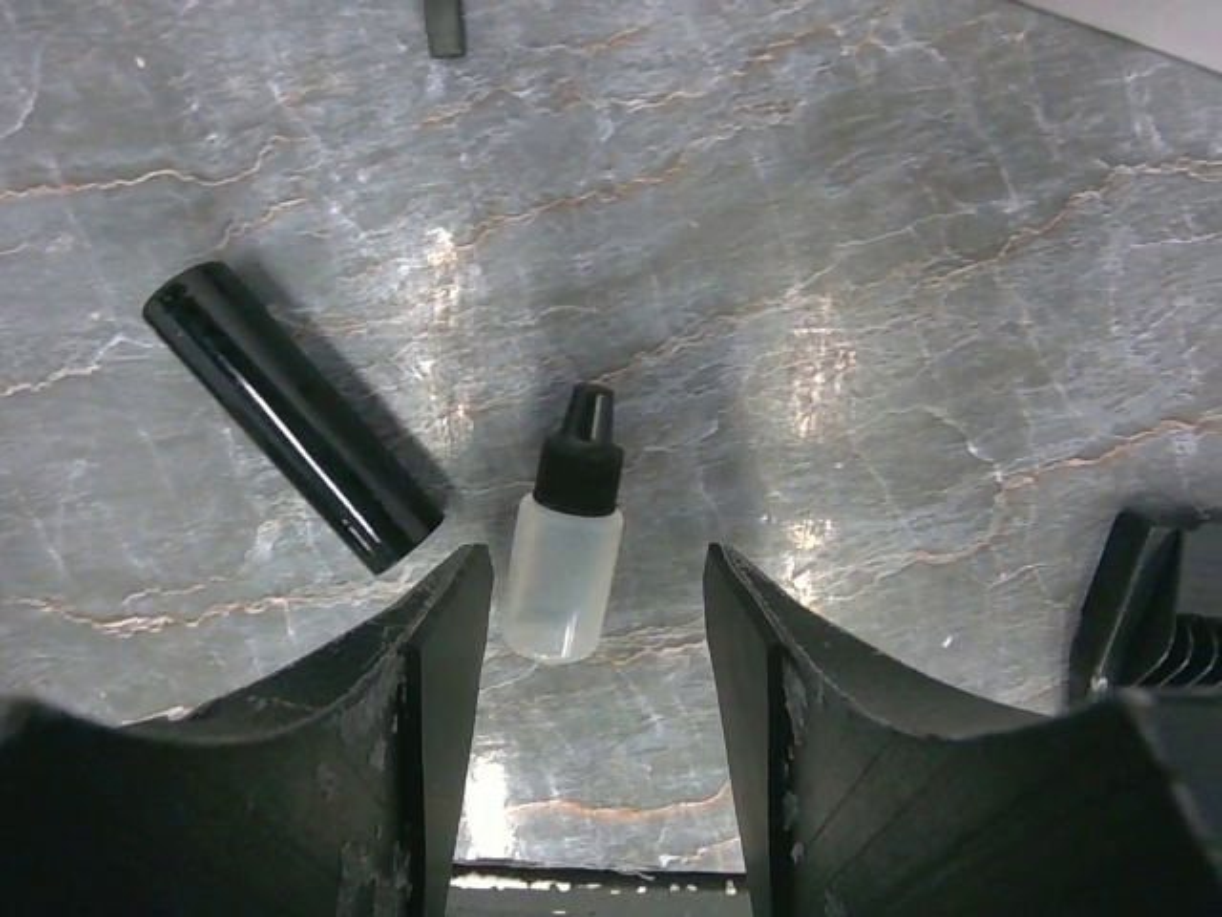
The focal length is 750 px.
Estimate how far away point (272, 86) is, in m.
0.138
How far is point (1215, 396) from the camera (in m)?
0.145
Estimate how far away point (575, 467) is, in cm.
13.9
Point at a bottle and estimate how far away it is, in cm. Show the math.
Position in the image: (569, 524)
Edge pixels: (542, 662), (597, 387)
Size in pixels = √((597 − 542)² + (662 − 387)²) = 280 px
Real size ≈ 5.7 cm
Depth = focal length × real size / size in pixels = 750 × 5.7 / 280 = 15.3 cm
